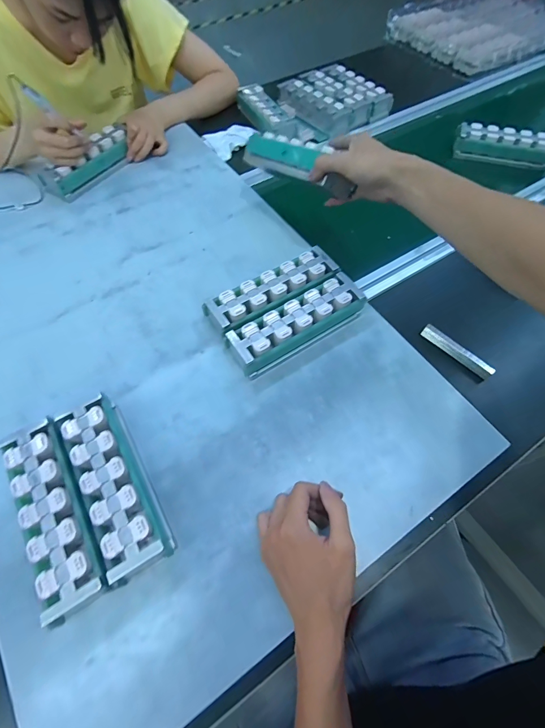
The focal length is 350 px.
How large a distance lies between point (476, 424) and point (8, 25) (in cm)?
101.7

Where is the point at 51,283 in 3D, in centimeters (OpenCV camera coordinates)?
(-34.5, -12.5, 54.3)

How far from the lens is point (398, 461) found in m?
0.407

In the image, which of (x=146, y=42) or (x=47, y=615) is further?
(x=146, y=42)

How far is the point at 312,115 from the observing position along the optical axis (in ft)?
2.659

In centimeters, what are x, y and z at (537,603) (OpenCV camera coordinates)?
(68.5, 61.8, 89.8)

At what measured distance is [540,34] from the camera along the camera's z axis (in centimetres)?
96.2

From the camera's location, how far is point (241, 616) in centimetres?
33.5

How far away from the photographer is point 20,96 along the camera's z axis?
1.648 feet

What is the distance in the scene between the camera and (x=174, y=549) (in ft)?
1.187

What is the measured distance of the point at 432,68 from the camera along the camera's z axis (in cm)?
97.6

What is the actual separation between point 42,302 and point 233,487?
0.404m

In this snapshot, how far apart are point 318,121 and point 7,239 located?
694 mm

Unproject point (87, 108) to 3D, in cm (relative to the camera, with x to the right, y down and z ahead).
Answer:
(-39.9, -55.1, 75.0)

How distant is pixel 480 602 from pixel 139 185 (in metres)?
0.905

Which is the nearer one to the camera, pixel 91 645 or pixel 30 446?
pixel 91 645

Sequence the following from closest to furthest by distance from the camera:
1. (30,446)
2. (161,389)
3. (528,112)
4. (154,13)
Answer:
(30,446) < (161,389) < (154,13) < (528,112)

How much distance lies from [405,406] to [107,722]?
0.435 meters

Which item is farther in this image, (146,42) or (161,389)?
(146,42)

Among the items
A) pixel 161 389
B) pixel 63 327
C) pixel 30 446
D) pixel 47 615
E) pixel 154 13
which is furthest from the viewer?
pixel 154 13

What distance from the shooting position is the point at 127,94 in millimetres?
767

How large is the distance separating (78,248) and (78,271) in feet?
0.167

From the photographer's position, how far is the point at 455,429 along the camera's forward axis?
1.409 ft
